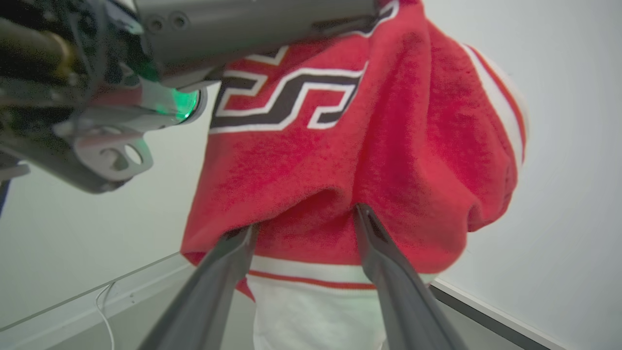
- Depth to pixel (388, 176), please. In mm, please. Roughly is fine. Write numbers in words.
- One hundred five millimetres
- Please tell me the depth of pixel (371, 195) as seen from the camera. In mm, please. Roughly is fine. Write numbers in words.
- One hundred ten millimetres
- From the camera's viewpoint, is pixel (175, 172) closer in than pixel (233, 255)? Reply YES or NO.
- NO
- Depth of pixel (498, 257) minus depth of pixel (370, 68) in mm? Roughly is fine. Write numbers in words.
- Four hundred sixty-seven millimetres
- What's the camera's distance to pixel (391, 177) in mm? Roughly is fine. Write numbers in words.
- One hundred five millimetres
